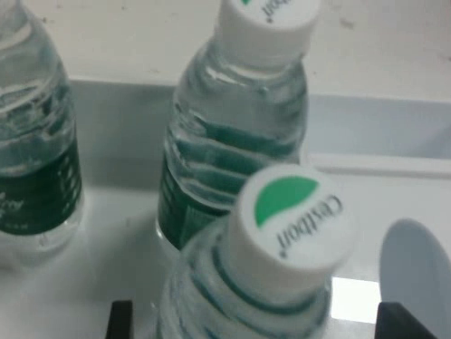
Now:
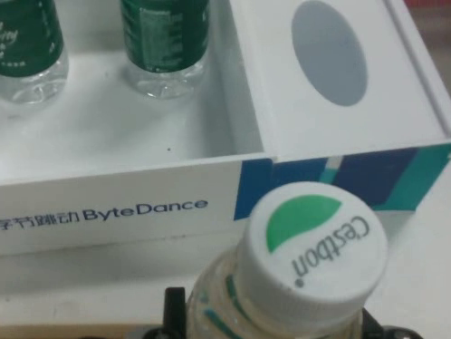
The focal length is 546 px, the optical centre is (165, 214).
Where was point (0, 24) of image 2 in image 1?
[1, 193]
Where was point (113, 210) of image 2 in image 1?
out of view
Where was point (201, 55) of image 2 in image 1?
hidden
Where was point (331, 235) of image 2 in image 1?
moved
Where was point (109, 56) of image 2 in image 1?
[135, 197]
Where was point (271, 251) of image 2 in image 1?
moved
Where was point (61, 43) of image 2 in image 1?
[78, 196]
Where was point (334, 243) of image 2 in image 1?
moved
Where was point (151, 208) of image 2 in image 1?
out of view
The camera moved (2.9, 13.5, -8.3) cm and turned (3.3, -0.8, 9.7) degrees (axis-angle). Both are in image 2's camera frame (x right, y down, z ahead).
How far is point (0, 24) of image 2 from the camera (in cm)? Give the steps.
In image 1: (1, 193)
Lens distortion: small
With the camera's turn undone = (1, 193) rotated by (-3.3, 0.8, -9.7) degrees = (11, 252)
Parallax in y = 252 - 24 = 228 px
Pixels from centre = 252 - 214 = 38 px
Depth = (focal length * move down - pixels from centre * move ahead) / parallax = (546 * 13.5 - 38 * (-8.3)) / 228 = (7371 - (-315.4)) / 228 = 7686.4 / 228 = 33.7 cm
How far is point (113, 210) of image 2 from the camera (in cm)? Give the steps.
In image 1: out of view, so can't triangulate
Estimated depth: about 31.6 cm
